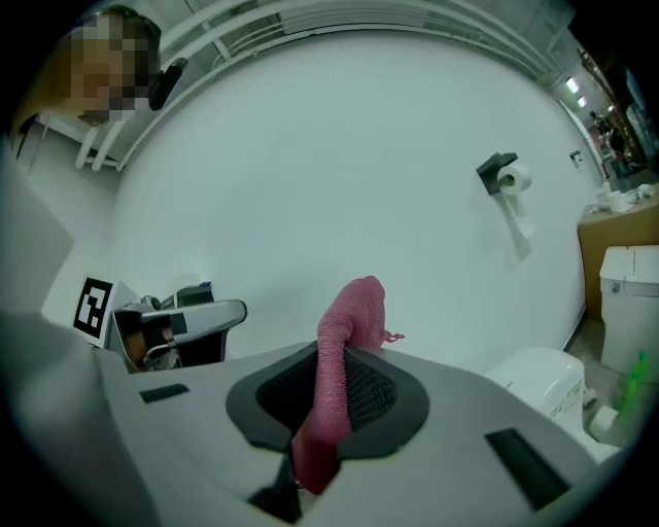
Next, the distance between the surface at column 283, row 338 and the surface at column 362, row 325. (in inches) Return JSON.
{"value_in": 14.3}
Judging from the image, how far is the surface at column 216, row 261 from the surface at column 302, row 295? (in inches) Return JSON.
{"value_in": 11.9}
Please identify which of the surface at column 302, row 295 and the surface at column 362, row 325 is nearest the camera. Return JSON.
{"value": "surface at column 362, row 325"}
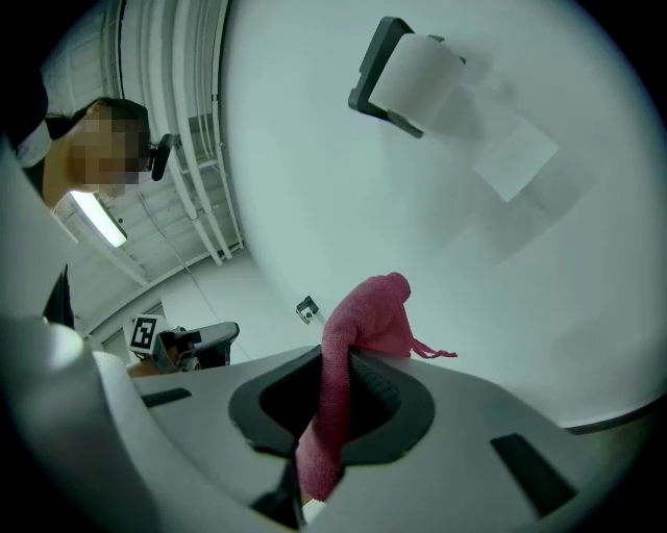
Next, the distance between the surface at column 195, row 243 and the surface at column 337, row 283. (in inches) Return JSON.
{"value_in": 93.4}
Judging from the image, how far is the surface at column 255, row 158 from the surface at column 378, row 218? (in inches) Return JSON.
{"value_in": 31.6}
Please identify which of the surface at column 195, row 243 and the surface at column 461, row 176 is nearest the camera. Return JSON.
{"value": "surface at column 461, row 176"}
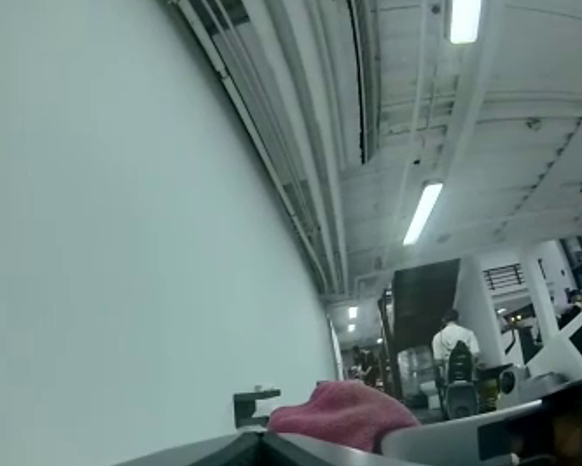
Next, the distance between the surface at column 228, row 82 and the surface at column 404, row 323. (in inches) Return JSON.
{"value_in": 185.6}
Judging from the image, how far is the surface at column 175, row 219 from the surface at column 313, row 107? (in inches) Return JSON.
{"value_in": 48.6}
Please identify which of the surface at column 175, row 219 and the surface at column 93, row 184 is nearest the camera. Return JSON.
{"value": "surface at column 93, row 184"}
